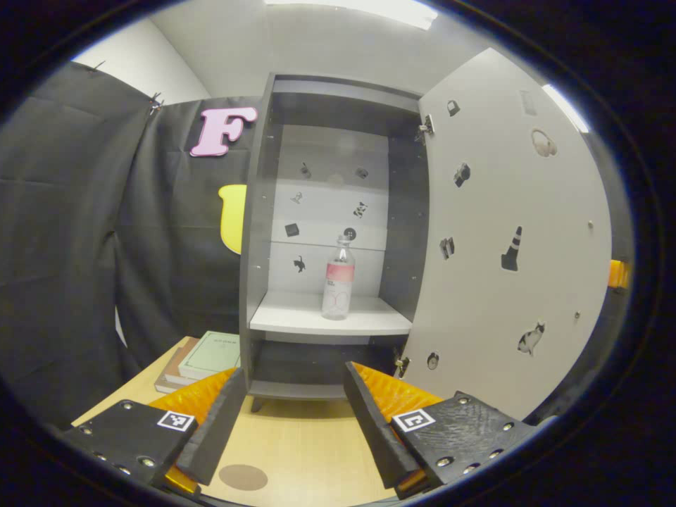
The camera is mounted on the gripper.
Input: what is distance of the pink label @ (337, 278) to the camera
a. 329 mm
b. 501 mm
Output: b. 501 mm
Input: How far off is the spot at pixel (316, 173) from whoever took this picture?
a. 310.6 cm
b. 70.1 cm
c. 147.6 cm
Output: b. 70.1 cm
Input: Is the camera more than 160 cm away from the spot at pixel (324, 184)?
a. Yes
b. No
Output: b. No
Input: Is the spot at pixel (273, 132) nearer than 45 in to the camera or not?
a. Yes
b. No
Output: a. Yes
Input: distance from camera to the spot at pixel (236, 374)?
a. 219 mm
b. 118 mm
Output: b. 118 mm
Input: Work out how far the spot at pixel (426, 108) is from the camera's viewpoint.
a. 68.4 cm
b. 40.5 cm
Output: b. 40.5 cm
